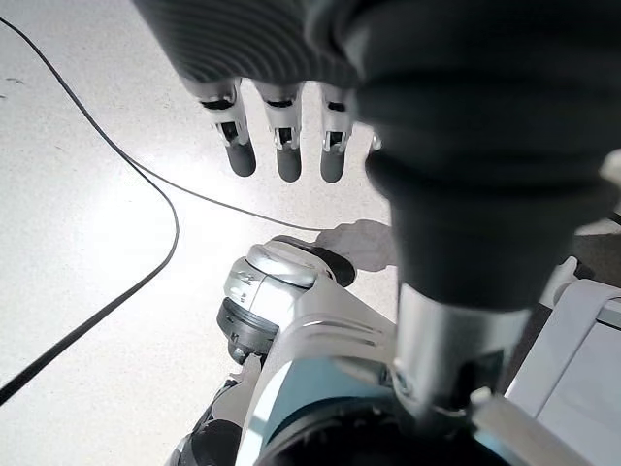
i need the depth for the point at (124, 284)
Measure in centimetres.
61.5
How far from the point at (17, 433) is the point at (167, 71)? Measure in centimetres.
82.5
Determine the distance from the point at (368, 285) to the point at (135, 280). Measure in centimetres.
50.1
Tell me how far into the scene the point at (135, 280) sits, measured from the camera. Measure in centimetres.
61.4
